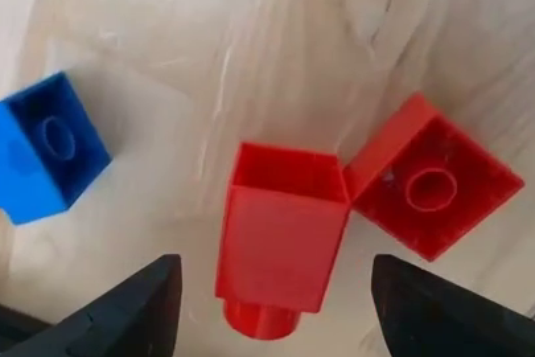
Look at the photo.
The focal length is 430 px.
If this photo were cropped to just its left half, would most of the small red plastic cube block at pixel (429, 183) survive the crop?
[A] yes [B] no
[B]
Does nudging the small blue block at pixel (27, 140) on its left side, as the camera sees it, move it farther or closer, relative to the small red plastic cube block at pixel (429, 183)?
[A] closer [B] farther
[A]
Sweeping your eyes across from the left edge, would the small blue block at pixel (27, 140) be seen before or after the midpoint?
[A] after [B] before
[B]
